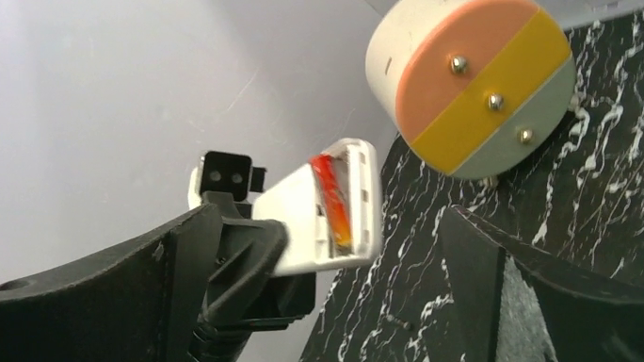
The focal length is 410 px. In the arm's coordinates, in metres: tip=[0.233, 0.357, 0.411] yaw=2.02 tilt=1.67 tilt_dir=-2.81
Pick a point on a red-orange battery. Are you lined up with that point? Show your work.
Red-orange battery: at (333, 195)
Where the gripper would land if lowered straight down: (371, 239)
Gap right in the image ≈ -0.010 m
Gap up in the image ≈ 0.024 m
Image right, in the arm's axes = (cos(yaw), sin(yaw)) = (cos(2.02), sin(2.02)) = (-0.434, 0.901)
Image up, in the arm's axes = (-sin(yaw), cos(yaw)) = (-0.901, -0.434)
Move = gap right × image right + gap up × image up = -0.010 × (-0.434, 0.901) + 0.024 × (-0.901, -0.434) = (-0.017, -0.019) m
Target = tip + move = (0.233, 0.357) + (-0.017, -0.019) = (0.216, 0.338) m
Distance to move = √((-0.017)² + (-0.019)²) = 0.025 m
Lined up (within 0.02 m)? 0.025 ≥ 0.02, so no
